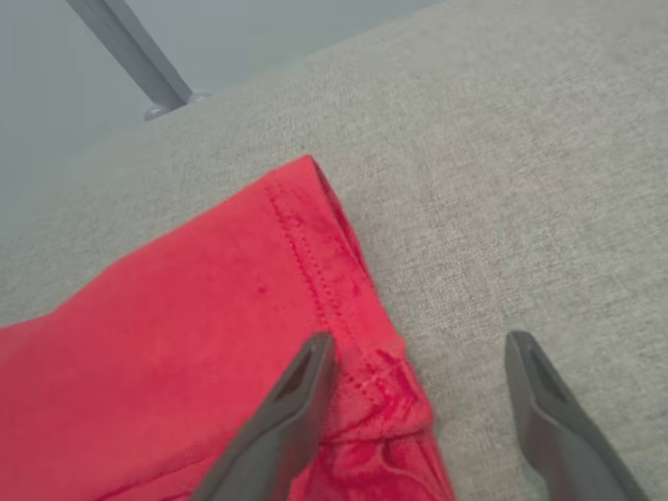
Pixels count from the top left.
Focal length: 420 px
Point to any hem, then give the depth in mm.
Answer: 345,305, 119 mm
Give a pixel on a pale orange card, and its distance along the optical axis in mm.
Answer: Pale orange card not found.
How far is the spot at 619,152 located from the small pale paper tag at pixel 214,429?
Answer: No small pale paper tag in this image.
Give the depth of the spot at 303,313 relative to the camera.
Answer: 121 mm.
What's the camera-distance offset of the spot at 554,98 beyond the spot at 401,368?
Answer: 52 mm.
